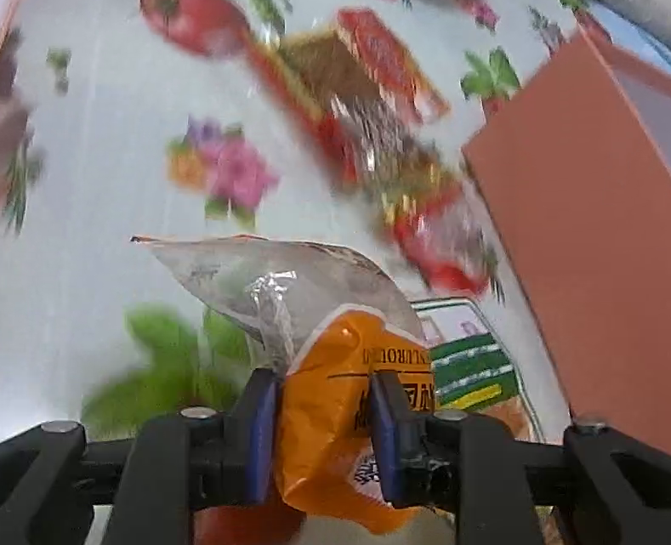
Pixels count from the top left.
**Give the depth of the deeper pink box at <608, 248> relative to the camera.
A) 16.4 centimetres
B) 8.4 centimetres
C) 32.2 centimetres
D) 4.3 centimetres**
C) 32.2 centimetres

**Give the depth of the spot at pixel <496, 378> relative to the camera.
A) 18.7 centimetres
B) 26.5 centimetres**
B) 26.5 centimetres

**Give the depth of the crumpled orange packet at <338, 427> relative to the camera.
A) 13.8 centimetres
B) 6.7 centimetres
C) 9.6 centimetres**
A) 13.8 centimetres

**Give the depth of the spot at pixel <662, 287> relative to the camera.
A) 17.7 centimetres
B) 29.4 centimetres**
B) 29.4 centimetres

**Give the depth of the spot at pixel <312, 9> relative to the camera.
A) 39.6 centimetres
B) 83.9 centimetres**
A) 39.6 centimetres

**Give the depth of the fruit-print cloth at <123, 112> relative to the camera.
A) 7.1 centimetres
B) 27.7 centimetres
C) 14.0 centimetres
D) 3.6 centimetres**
B) 27.7 centimetres

